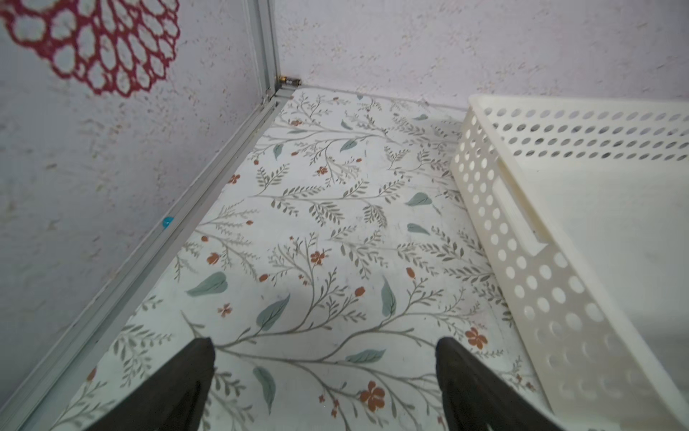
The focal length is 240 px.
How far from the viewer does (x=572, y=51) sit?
0.355 metres

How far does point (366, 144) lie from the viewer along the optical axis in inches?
12.71

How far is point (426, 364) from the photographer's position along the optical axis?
0.171m

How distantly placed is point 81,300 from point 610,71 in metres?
0.720

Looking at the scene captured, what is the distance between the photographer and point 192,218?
26.8 centimetres

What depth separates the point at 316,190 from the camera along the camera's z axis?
0.271m

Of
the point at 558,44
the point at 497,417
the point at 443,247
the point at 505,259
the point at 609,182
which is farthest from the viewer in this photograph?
the point at 558,44

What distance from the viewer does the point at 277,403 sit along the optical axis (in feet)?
0.518

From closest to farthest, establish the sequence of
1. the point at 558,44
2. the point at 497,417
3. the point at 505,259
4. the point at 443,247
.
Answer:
the point at 497,417, the point at 505,259, the point at 443,247, the point at 558,44

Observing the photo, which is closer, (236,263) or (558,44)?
(236,263)

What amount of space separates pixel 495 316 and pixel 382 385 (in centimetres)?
10.4

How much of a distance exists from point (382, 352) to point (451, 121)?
326 mm

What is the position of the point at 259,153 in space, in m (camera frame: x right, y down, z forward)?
(-0.089, -0.073, 0.314)

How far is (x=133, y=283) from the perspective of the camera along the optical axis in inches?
8.71

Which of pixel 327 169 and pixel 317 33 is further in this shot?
pixel 317 33

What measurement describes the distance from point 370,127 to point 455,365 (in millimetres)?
315

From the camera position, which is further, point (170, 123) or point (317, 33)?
point (317, 33)

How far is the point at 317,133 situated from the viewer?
1.119 ft

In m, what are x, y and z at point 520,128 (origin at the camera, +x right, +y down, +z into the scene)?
(0.220, -0.091, 0.275)

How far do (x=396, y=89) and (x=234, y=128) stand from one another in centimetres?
27.6

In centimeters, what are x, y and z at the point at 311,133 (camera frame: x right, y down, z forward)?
(-2.3, -10.5, 34.0)

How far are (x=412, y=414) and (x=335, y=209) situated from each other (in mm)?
166

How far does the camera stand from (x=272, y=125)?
1.173 ft
